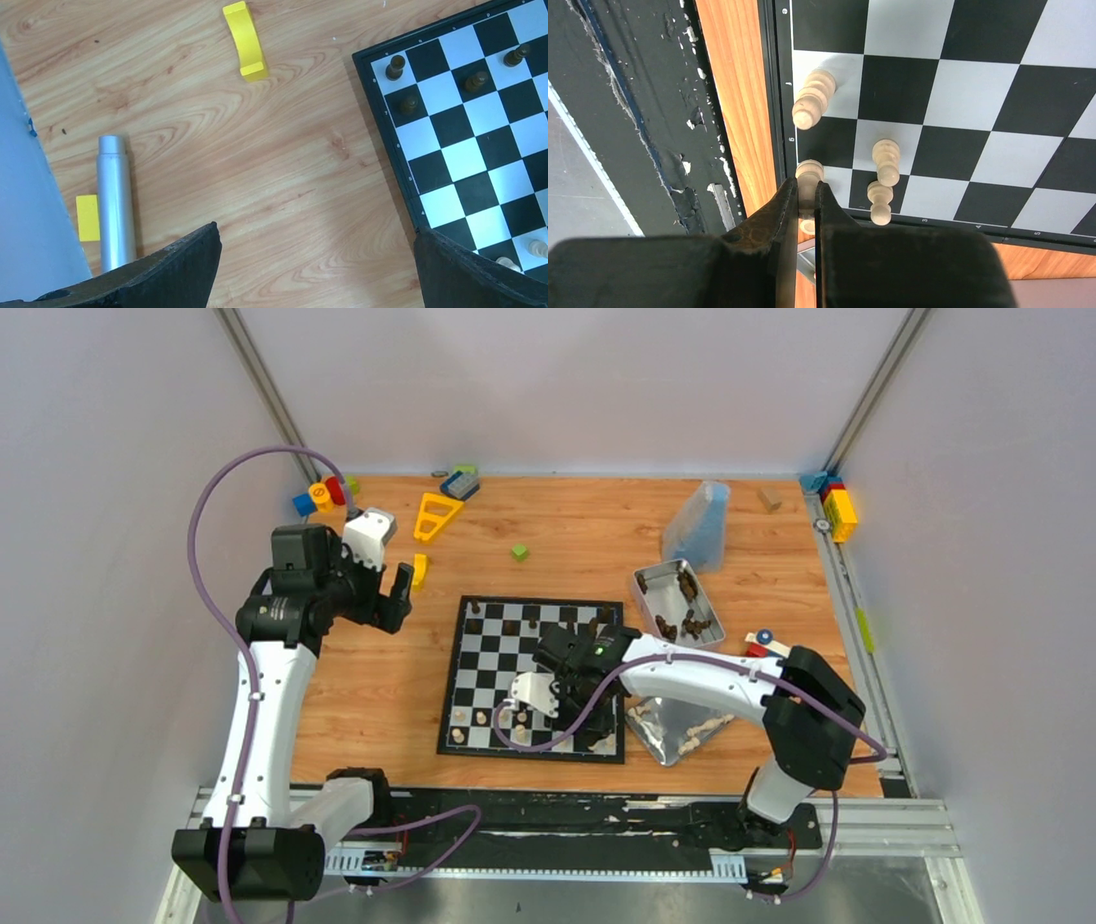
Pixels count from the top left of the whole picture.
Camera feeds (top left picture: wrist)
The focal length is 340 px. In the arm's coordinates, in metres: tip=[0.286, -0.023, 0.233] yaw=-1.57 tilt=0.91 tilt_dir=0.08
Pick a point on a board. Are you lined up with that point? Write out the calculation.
Board: at (523, 141)
Going straight down, the gripper lands at: (338, 210)
Gap right in the image: about 0.183 m
Gap up in the image: about 0.072 m
Image right, in the arm's axes = (cos(yaw), sin(yaw)) = (cos(-1.57), sin(-1.57)) = (0.001, -1.000)
Image up, in the arm's axes = (-sin(yaw), cos(yaw)) = (1.000, 0.001)
Move = gap right * image right + gap up * image up = 0.183 * (0.001, -1.000) + 0.072 * (1.000, 0.001) = (0.072, -0.183) m
New position = tip + move = (0.286, -0.023) + (0.072, -0.183) = (0.358, -0.206) m
Length of the move = sqrt(0.072^2 + (-0.183)^2) = 0.197 m
Lined up (within 0.02 m)? 0.197 >= 0.02, so no
